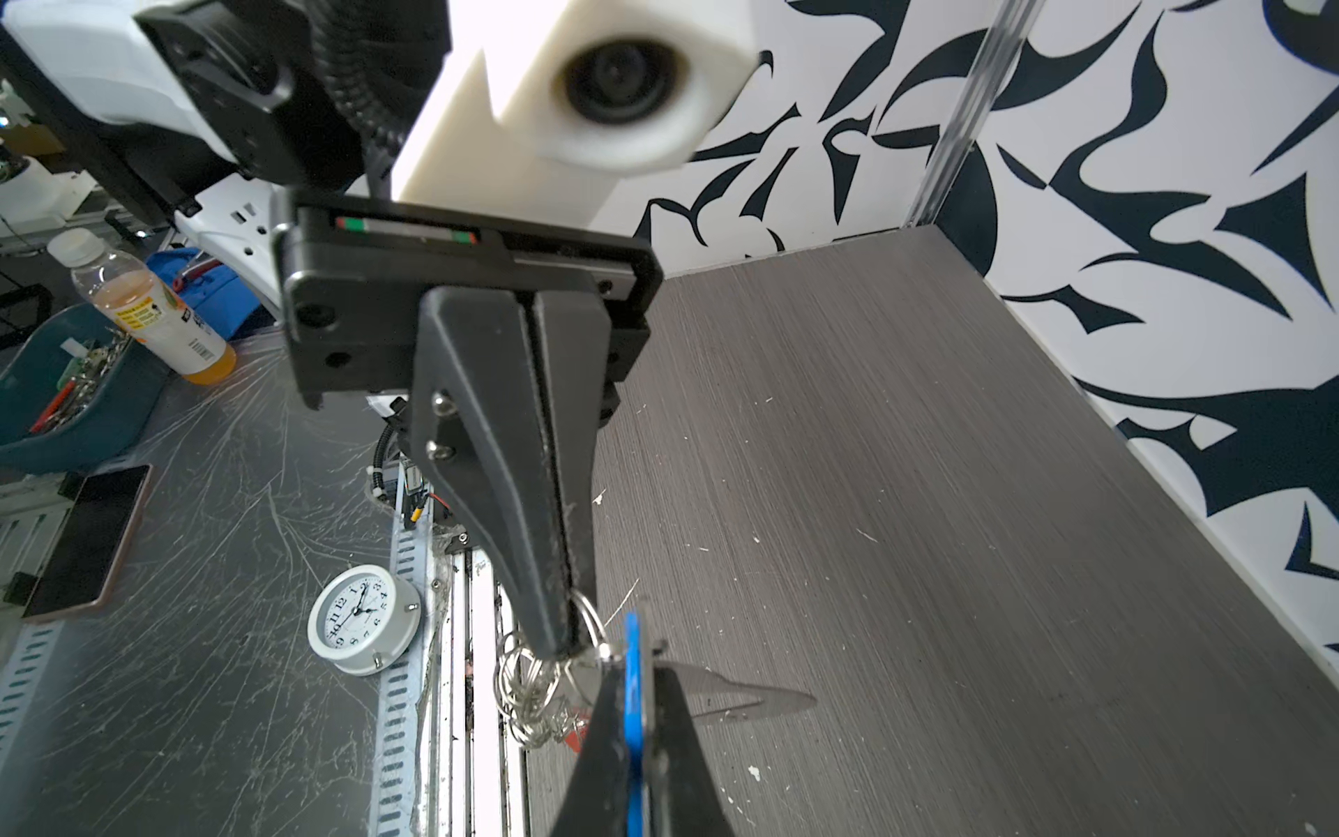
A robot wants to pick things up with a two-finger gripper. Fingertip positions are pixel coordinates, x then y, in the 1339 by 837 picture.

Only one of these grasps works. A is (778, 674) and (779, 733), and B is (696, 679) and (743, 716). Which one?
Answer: A

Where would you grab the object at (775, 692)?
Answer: [[753, 739], [757, 666]]

